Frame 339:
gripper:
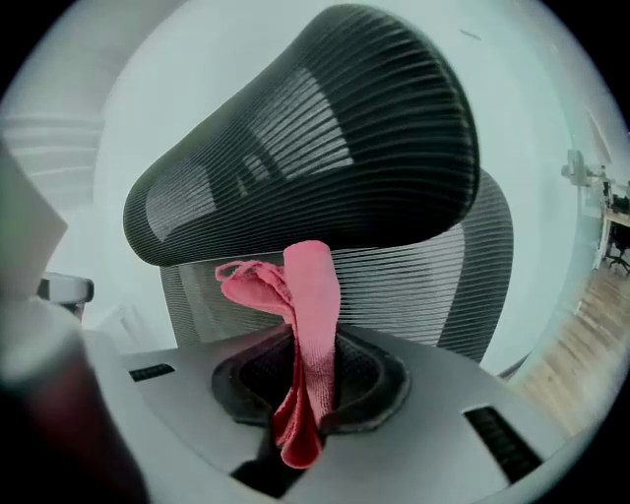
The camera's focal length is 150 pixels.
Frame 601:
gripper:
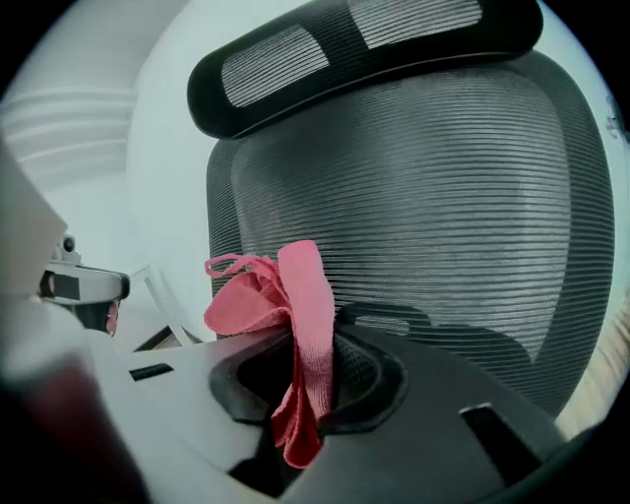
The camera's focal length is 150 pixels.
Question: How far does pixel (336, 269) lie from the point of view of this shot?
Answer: 117 mm.

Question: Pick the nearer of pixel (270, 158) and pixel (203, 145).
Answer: Pixel (270, 158).

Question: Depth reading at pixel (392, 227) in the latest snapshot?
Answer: 93 mm.

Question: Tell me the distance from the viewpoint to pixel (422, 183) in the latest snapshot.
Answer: 80 mm.

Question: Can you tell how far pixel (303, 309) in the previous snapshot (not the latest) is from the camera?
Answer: 82 mm.

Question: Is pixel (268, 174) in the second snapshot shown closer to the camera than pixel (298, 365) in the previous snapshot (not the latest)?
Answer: No.

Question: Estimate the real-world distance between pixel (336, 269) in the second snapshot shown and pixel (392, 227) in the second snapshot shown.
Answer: 52 mm.

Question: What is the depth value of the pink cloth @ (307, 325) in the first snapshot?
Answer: 80 mm.

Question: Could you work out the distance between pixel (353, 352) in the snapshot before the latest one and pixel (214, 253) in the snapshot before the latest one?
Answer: 177 mm.

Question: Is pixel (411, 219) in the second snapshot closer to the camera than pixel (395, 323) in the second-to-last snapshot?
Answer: Yes.

